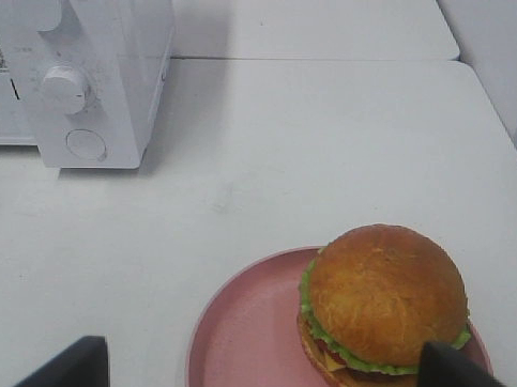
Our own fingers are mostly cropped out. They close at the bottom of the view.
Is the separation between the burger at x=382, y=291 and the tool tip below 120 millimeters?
No
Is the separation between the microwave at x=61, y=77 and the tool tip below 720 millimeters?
Yes
